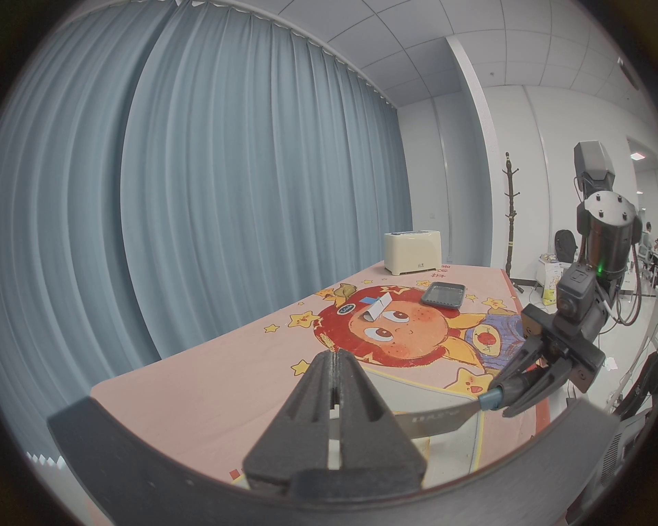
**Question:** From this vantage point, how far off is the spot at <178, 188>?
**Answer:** Along the camera's viewing axis, the spot at <178, 188> is 597 millimetres out.

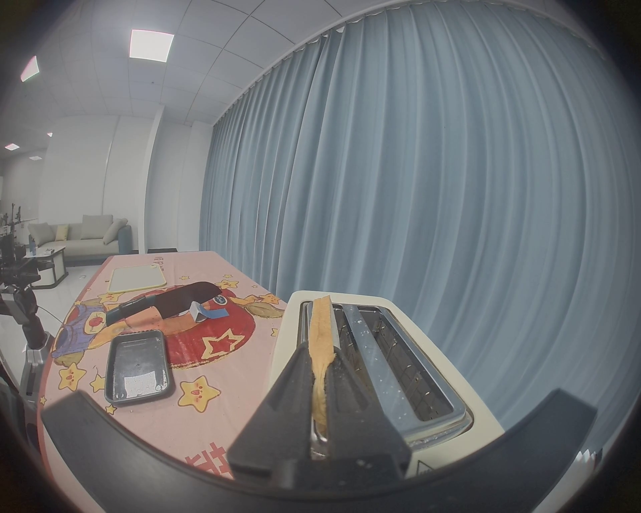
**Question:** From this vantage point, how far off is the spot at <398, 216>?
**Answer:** Along the camera's viewing axis, the spot at <398, 216> is 718 millimetres out.

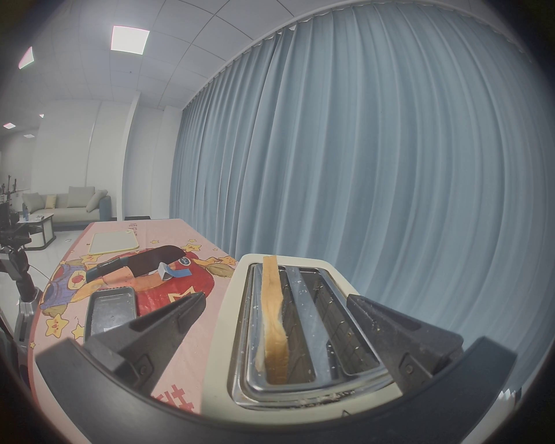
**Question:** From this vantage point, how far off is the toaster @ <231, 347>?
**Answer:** Along the camera's viewing axis, the toaster @ <231, 347> is 67 millimetres out.

